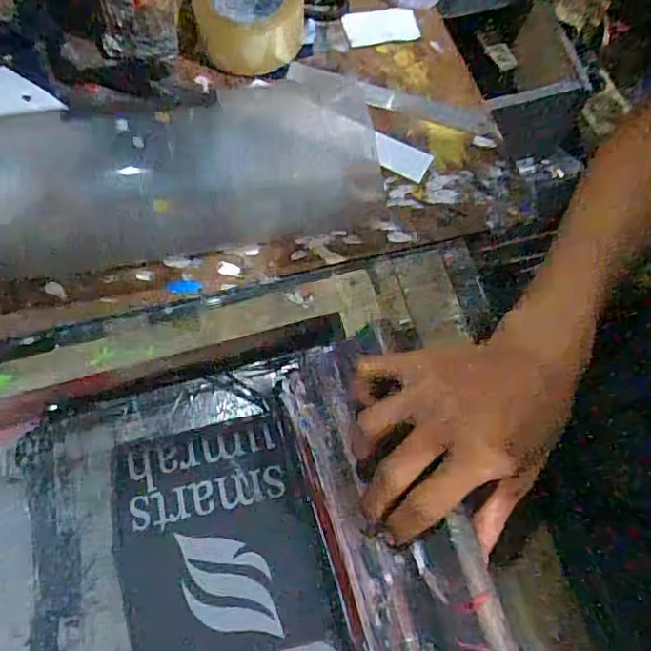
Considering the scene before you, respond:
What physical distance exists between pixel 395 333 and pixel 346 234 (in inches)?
4.15

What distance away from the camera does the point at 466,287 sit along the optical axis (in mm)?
498

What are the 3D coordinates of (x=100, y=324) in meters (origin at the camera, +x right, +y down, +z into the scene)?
(-0.201, 0.000, 0.470)

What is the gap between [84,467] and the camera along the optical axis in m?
0.405

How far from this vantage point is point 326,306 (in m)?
0.417

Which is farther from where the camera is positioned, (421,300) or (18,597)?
(421,300)

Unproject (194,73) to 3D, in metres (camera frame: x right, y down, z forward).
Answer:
(-0.139, -0.265, 0.579)

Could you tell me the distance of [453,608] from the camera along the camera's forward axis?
0.991 feet

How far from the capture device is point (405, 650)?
316 mm

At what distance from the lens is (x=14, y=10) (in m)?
0.593

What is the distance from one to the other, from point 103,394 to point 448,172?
378mm

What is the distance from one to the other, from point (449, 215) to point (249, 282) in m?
0.199

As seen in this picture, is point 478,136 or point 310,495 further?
point 478,136

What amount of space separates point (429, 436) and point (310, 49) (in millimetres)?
471

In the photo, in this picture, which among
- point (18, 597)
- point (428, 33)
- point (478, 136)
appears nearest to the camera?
point (18, 597)

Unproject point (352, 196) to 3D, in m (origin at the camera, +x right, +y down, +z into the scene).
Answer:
(0.024, -0.120, 0.528)

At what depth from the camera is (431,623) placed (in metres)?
0.308

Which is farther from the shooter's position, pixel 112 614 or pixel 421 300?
pixel 421 300

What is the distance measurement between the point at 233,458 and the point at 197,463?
2.8 centimetres

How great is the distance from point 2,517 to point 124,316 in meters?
0.188

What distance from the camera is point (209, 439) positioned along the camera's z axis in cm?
42.4

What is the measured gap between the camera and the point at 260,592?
0.382 meters

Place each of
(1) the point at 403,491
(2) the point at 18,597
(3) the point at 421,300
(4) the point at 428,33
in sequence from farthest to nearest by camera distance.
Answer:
(4) the point at 428,33 → (3) the point at 421,300 → (2) the point at 18,597 → (1) the point at 403,491
